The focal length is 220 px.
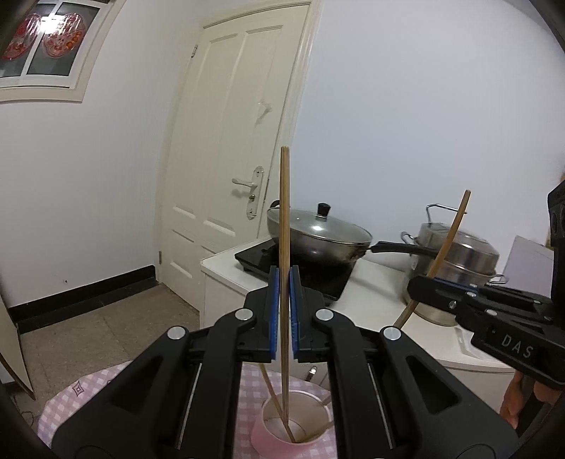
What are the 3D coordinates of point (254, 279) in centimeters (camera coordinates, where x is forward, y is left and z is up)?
(52.7, 7.5, -15.3)

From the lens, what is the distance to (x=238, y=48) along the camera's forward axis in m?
0.98

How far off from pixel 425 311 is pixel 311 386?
354mm

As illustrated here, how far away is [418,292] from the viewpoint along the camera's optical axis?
120mm

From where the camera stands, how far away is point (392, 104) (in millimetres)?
707

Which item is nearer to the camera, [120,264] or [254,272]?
[254,272]

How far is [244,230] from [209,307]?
0.57 m

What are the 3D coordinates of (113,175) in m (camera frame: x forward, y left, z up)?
(1.063, 1.090, 0.270)

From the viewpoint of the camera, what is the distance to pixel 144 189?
51.64 inches

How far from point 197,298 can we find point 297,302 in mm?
1482

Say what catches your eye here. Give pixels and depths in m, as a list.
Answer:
- thin light bamboo chopstick (285, 225): 0.124 m
- white panelled door (233, 148): 1.053 m

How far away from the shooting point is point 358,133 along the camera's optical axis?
2.577ft

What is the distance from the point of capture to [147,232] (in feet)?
4.65

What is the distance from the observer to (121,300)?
1145mm

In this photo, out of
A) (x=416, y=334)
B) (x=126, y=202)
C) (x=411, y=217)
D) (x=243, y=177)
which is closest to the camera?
(x=416, y=334)

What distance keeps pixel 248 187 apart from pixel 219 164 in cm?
23.3

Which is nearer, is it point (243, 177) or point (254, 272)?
point (254, 272)

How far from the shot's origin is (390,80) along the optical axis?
691 mm
